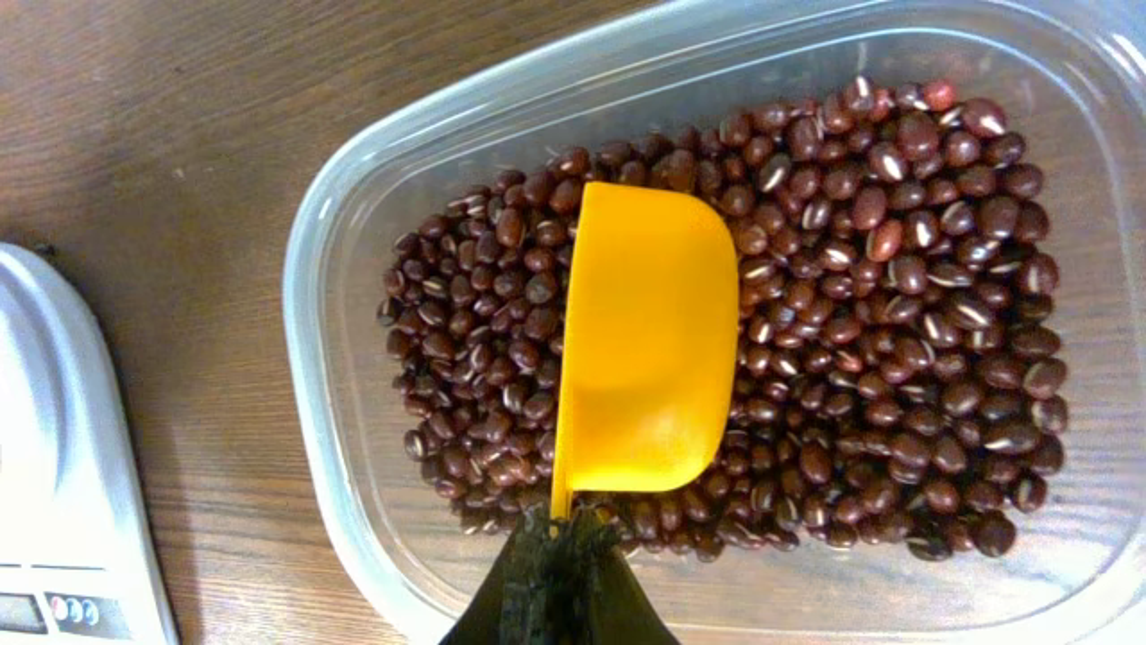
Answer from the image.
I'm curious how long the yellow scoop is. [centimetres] 5.5
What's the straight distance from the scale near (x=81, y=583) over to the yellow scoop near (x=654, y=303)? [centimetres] 32.9
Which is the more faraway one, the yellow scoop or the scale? scale
